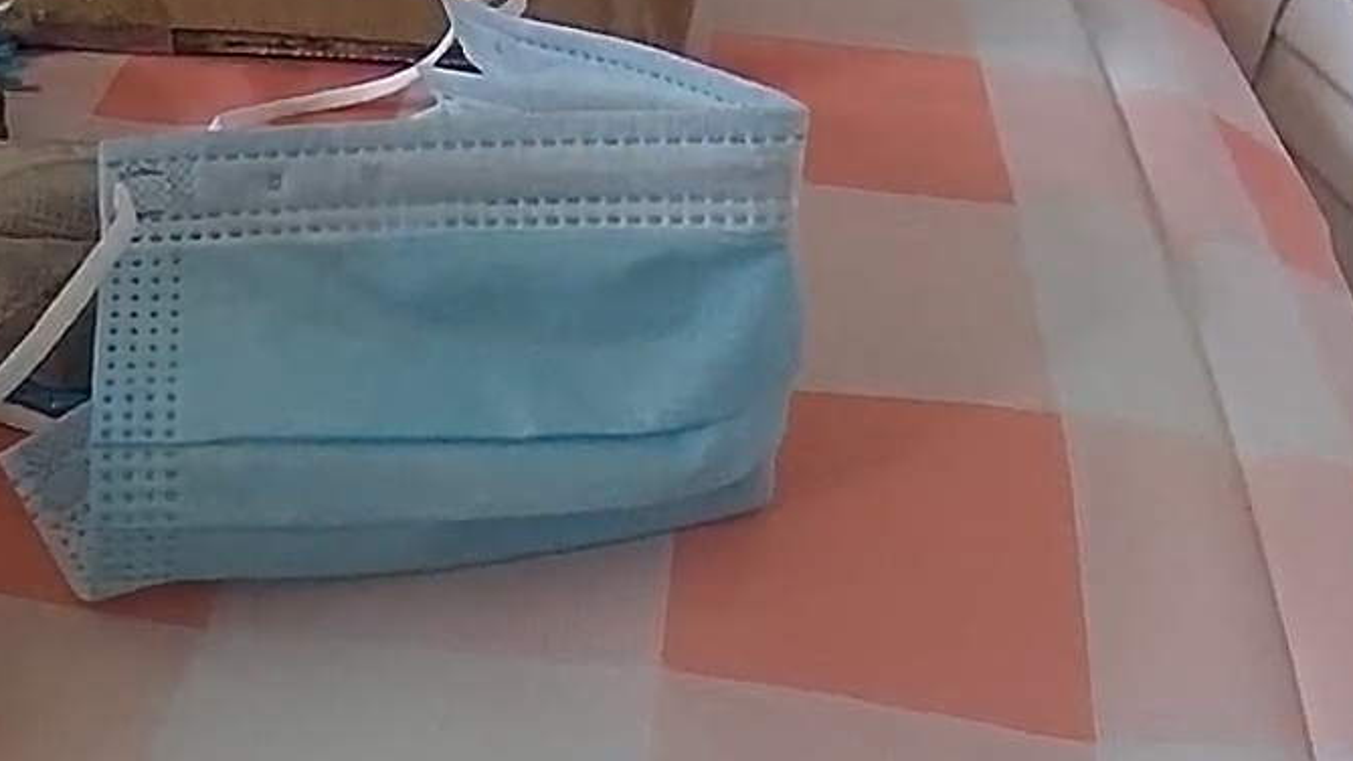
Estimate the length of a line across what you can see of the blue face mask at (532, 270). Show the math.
Real span: about 8.2 cm
Edges: (100, 308), (791, 248)
Span in pixels = sqrt((791 - 100)^2 + (308 - 248)^2) = 694 px
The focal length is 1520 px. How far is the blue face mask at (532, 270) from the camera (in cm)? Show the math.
Distance = focal length * real span / span in pixels = 1520 * 8.2 / 694 = 18.0 cm
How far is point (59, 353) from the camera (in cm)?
19.3
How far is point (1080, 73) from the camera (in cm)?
28.7
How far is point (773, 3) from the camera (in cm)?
29.9
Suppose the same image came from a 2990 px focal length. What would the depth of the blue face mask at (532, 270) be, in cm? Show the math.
Distance = focal length * real span / span in pixels = 2990 * 8.2 / 694 = 35.3 cm
